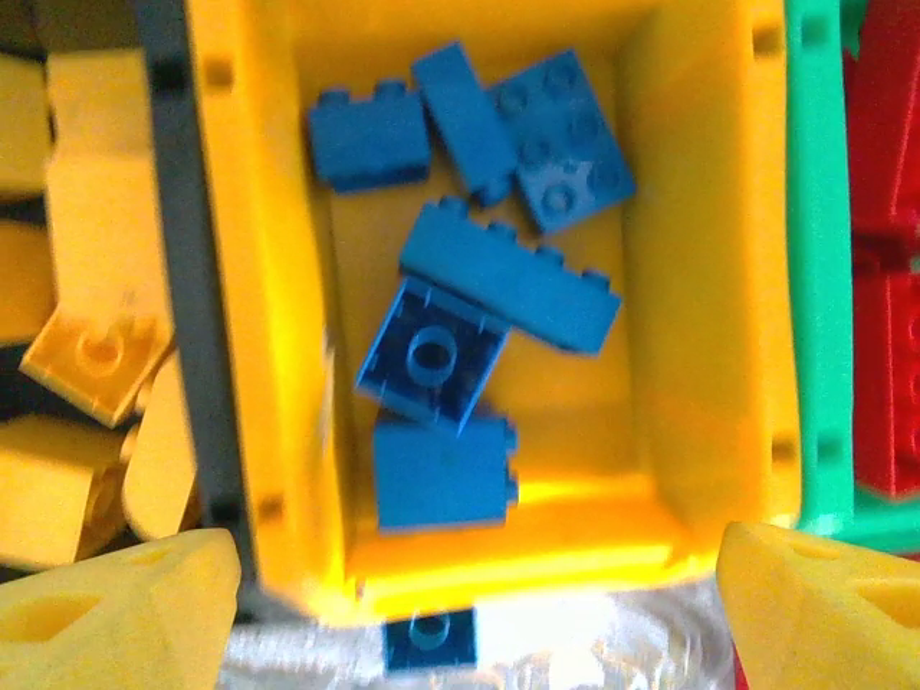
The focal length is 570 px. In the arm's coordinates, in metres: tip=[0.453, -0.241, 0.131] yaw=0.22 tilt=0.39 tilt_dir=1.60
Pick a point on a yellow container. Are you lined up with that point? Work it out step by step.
Yellow container: pixel (676, 288)
Spot straight below the gripper: (456, 449)
Error right in the picture ≈ 0.062 m
Error up in the picture ≈ 0.047 m
Picture right, in the arm's axes = (cos(yaw), sin(yaw)) = (cos(0.22), sin(0.22)) = (0.976, 0.218)
Picture up, in the arm's axes = (-sin(yaw), cos(yaw)) = (-0.218, 0.976)
Move = error right × picture right + error up × picture up = 0.062 × (0.976, 0.218) + 0.047 × (-0.218, 0.976) = (0.050, 0.059) m
New position = tip + move = (0.453, -0.241) + (0.050, 0.059) = (0.503, -0.182) m
Length of the move = √(0.050² + 0.059²) = 0.077 m
Lined up (within 0.02 m)? 0.077 ≥ 0.02, so no
